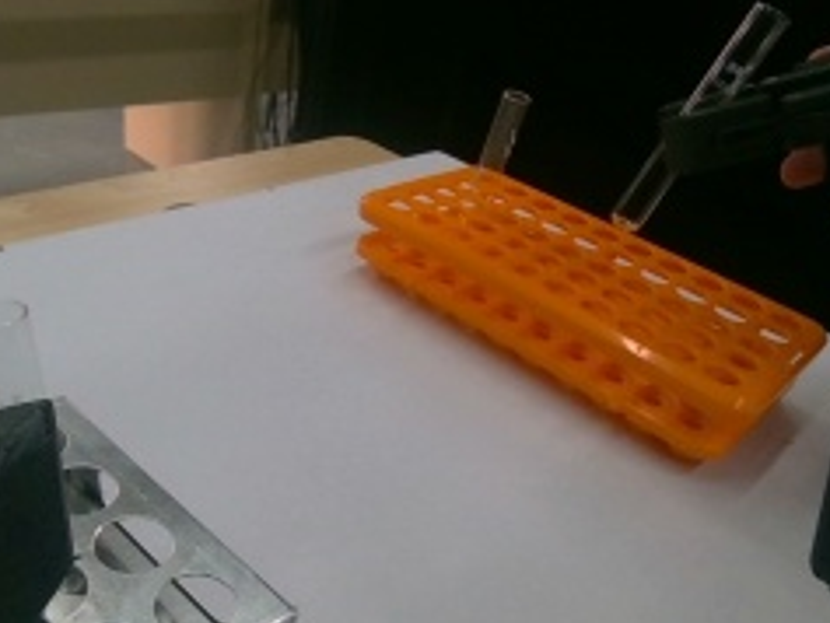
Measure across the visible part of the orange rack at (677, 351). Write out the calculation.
True span ≈ 24.0 cm
Edge pixels: (361, 202), (775, 401)
Span in the image = √((775 - 361)² + (401 - 202)²) = 459 px
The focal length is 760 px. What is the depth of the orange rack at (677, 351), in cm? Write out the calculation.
Distance = focal length · true span / span in the image = 760 · 24.0 / 459 = 39.7 cm
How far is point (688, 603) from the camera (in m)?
0.298
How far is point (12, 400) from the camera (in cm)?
19.2
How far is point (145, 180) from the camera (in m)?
0.572
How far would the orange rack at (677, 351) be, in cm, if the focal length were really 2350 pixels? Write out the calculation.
Distance = focal length · true span / span in the image = 2350 · 24.0 / 459 = 122.9 cm
